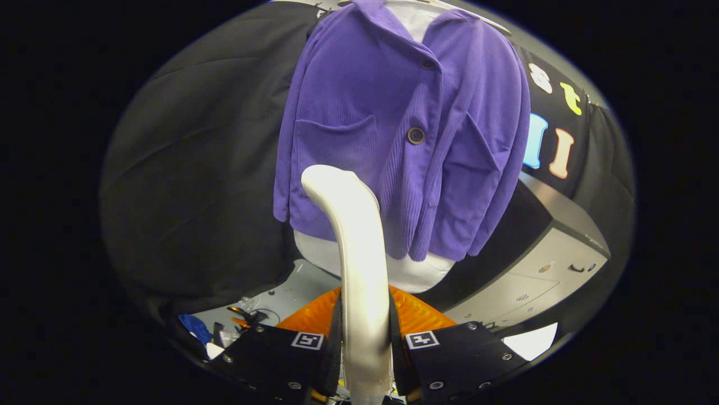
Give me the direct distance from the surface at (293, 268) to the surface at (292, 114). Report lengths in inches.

49.2in.

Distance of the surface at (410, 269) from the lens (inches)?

11.8in.

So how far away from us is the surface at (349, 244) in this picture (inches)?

4.5in.

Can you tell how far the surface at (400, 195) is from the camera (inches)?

8.9in.

